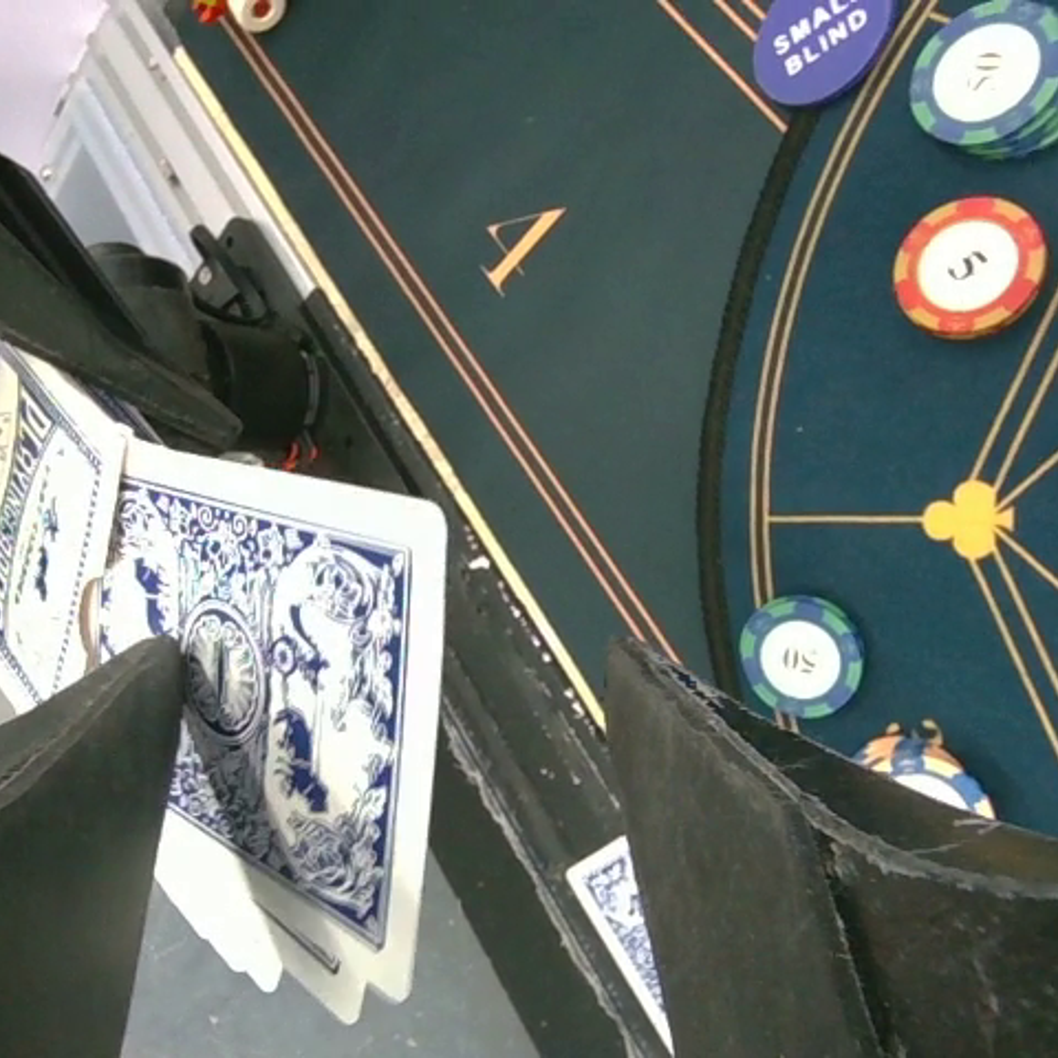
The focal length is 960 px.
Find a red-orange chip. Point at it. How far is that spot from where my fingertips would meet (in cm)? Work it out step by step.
Where the fingertips would meet: at (388, 712), depth ≈ 14.8 cm
Red-orange chip: at (970, 258), depth ≈ 28.4 cm
Forward = object depth - fingertip depth = 28.4 - 14.8 = 13.6 cm
Right of the fingertips ≈ 17.2 cm
Down from the fingertips ≈ -11.1 cm
Distance = √(forward² + right² + down²) = √(13.6² + 17.2² + (-11.1)²) = 24.6 cm
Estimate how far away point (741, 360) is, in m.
0.345
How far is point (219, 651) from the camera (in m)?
0.139
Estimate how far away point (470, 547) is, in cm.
43.4
